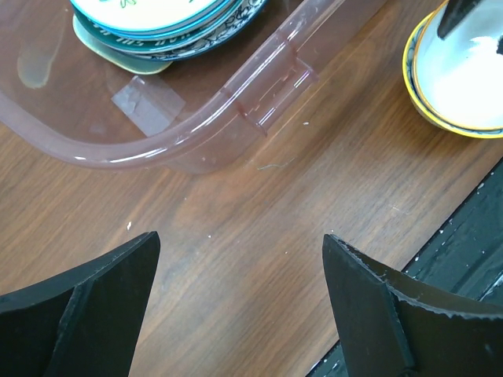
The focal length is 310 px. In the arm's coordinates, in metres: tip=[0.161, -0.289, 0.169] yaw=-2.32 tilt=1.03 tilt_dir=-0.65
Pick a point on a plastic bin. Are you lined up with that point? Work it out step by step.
Plastic bin: at (294, 38)
Spot straight below the gripper: (271, 245)
Error right in the image ≈ 0.029 m
Error up in the image ≈ 0.106 m
Image right, in the arm's axes = (cos(yaw), sin(yaw)) = (cos(-2.32), sin(-2.32)) = (-0.681, -0.732)
Image up, in the arm's axes = (-sin(yaw), cos(yaw)) = (0.732, -0.681)
Move = error right × image right + error up × image up = 0.029 × (-0.681, -0.732) + 0.106 × (0.732, -0.681) = (0.058, -0.093) m
Goal = tip + move = (0.161, -0.289) + (0.058, -0.093) = (0.219, -0.382) m
Length of the move = √(0.058² + (-0.093)²) = 0.110 m
Lined up (within 0.02 m)? 0.110 ≥ 0.02, so no
